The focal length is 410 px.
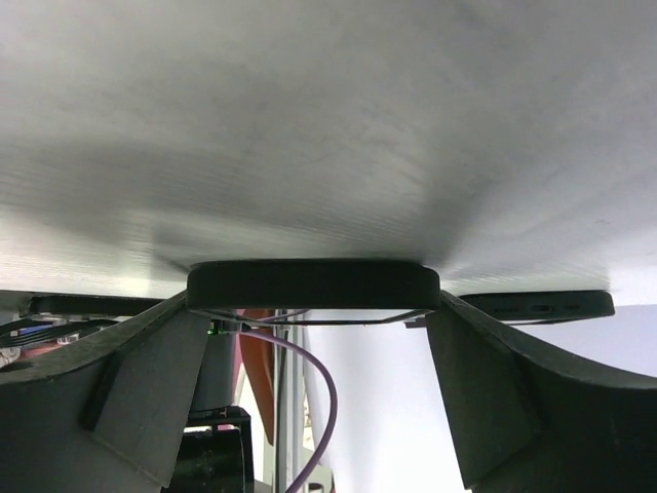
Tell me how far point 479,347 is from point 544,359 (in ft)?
0.07

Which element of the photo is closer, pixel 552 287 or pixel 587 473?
pixel 587 473

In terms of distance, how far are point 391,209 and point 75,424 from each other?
2.59 inches

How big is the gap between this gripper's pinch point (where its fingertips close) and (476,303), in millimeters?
94

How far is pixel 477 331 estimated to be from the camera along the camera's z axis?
0.10m

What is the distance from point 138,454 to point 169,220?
0.194ft

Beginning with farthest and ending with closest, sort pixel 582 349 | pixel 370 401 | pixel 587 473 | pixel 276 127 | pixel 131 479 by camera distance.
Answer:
pixel 370 401
pixel 582 349
pixel 131 479
pixel 587 473
pixel 276 127

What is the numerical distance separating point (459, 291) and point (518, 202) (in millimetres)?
140

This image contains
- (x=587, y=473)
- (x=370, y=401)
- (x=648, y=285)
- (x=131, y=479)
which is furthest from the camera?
(x=370, y=401)

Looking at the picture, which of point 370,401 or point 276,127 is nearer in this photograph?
point 276,127

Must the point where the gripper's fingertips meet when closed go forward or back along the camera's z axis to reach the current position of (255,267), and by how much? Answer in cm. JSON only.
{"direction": "back", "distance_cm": 4.1}

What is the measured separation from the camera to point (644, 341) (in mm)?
331

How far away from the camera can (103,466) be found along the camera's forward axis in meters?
0.08

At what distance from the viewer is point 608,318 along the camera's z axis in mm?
352

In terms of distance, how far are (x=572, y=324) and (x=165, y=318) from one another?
1.251 feet

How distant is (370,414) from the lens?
1.831ft

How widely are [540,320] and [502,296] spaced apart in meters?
0.02

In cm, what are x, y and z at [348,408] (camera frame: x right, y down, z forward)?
(3.2, 23.8, 58.8)

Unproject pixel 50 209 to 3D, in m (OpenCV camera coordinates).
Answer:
(-0.045, -0.006, 0.066)

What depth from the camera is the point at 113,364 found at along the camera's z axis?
0.268 ft

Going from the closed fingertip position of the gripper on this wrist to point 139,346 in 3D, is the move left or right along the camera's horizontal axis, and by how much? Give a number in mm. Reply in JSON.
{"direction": "left", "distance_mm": 40}

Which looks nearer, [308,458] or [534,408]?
[534,408]

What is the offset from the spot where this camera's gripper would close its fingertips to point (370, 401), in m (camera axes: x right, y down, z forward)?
(0.063, 0.197, 0.409)

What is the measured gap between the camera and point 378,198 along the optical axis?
0.202 ft

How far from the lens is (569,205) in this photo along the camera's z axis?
0.07 m

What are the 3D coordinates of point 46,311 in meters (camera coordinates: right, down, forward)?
(-0.139, 0.033, 0.199)

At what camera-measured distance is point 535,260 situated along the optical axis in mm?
114
